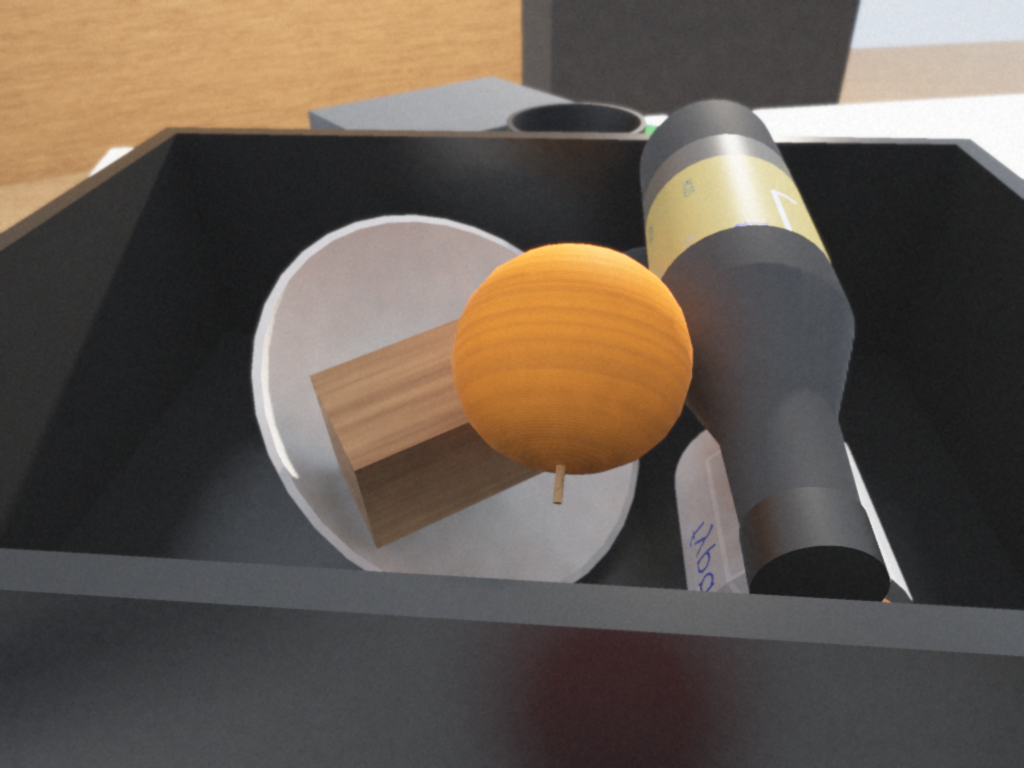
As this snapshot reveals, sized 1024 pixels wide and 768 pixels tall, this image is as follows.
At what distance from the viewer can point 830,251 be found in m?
0.40

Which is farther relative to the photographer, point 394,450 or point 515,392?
point 394,450

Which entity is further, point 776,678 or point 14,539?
point 14,539

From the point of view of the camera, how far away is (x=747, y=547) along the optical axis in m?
0.18

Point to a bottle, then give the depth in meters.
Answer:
[762,348], 0.213 meters

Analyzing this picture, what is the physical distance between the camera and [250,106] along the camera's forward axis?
3.29 meters

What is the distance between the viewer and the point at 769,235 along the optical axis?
0.24 meters

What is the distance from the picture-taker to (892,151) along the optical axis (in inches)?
14.54

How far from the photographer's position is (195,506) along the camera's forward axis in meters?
0.34

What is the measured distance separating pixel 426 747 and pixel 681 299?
14.3 cm

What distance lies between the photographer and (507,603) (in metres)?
0.14

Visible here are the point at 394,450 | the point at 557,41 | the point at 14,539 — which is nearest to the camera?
the point at 394,450

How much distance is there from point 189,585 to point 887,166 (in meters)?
0.36

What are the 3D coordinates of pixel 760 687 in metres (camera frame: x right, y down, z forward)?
(0.046, 0.057, 0.145)

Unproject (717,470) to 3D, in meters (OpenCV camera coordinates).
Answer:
(0.071, 0.030, 0.268)

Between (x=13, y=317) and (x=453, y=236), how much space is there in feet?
0.56

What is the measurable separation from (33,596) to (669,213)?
0.22m

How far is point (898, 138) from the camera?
0.37 metres
